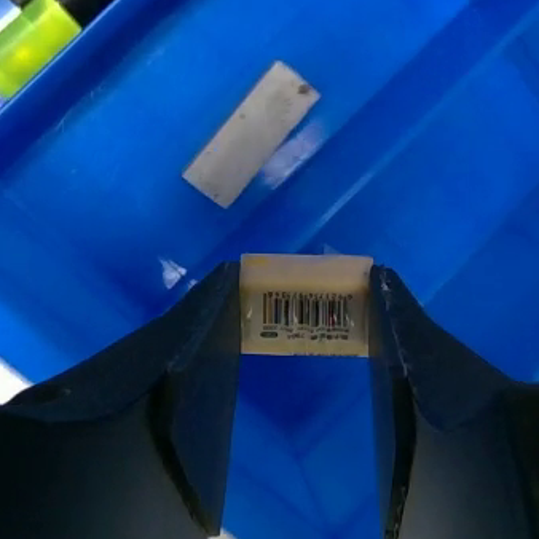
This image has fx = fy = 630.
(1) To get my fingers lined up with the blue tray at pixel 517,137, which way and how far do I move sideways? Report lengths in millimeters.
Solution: 85 millimeters to the right
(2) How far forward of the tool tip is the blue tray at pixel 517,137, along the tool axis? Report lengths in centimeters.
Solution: About 11.2 centimeters
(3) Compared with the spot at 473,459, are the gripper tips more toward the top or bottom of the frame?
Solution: Top
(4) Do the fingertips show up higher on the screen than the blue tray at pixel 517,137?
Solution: No
